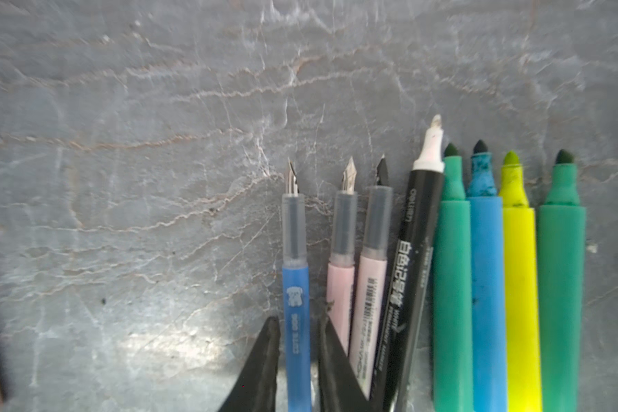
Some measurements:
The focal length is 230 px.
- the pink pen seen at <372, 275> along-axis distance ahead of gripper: 15mm
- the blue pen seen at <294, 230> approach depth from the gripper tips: 25mm
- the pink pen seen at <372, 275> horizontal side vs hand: Right
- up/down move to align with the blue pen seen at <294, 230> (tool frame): Up by 28mm
